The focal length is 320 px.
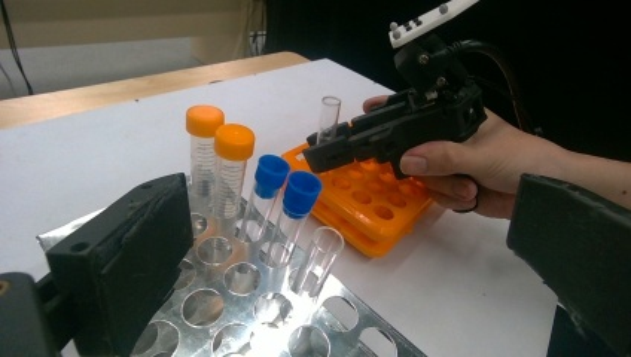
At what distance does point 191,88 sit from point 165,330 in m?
0.401

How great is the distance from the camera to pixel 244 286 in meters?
0.163

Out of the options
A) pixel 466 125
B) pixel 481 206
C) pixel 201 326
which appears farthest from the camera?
pixel 481 206

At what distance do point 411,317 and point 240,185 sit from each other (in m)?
0.169

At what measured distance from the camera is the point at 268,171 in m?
0.158

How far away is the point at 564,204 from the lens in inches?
2.89

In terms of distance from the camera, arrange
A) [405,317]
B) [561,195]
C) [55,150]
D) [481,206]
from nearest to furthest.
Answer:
[561,195] → [405,317] → [481,206] → [55,150]

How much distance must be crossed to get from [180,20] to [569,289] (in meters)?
1.837

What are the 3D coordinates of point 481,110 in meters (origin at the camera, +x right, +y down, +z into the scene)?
(0.115, -0.047, 0.222)

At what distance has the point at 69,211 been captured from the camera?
0.263 meters

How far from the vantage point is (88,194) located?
0.281 metres

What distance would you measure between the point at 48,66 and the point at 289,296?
2.062 meters

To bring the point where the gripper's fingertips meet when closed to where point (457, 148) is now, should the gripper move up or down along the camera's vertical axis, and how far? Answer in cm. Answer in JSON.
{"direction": "up", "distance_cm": 2.3}

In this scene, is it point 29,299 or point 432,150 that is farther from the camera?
point 432,150

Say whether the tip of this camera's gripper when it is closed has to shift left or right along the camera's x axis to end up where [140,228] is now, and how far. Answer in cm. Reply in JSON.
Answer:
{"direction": "left", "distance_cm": 4.5}

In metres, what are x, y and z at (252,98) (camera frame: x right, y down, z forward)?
(-0.093, -0.118, 0.478)

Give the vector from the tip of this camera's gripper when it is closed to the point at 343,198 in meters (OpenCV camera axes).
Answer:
(0.013, 0.015, 0.157)

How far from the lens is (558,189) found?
0.246 ft

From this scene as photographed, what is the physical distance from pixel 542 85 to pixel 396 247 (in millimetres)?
887

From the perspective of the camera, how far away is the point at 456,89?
0.726ft

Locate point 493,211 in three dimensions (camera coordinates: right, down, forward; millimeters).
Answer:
(149, 28, 270)

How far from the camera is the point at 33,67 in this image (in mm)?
1553

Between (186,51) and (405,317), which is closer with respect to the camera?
(405,317)

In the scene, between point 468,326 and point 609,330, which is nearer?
point 609,330

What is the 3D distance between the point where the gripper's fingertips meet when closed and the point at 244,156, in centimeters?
7.6

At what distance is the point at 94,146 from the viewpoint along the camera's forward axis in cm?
33.0

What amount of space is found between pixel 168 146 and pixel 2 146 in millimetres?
146
